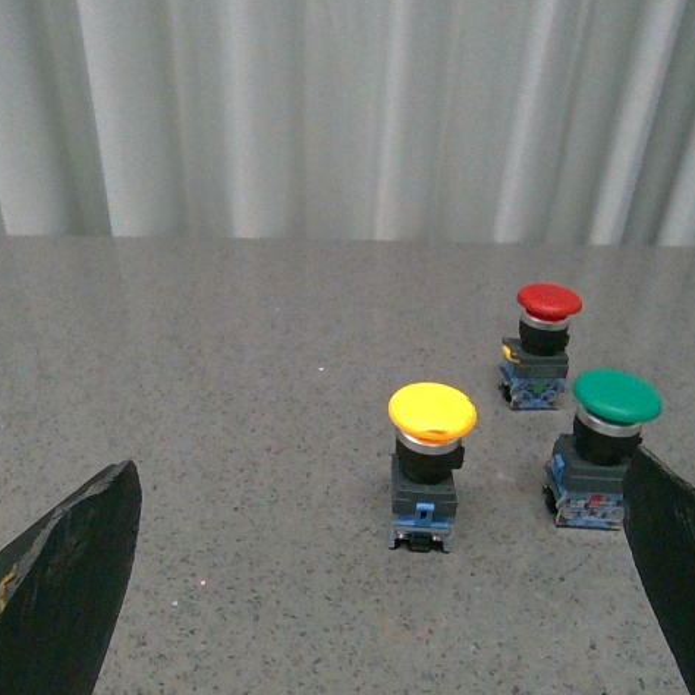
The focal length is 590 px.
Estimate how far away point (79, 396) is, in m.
0.39
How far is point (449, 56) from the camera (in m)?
0.60
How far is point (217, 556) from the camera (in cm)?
27.7
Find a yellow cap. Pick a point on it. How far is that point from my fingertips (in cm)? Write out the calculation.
Where the fingertips would meet: pixel (368, 475), depth ≈ 10.2 cm
Yellow cap: pixel (430, 412), depth ≈ 25.4 cm
Ahead = object depth - fingertip depth = 25.4 - 10.2 = 15.2 cm
Right of the fingertips ≈ 4.0 cm
Down from the fingertips ≈ 0.5 cm
Total distance = √(ahead² + right² + down²) = √(15.2² + 4.0² + 0.5²) = 15.7 cm
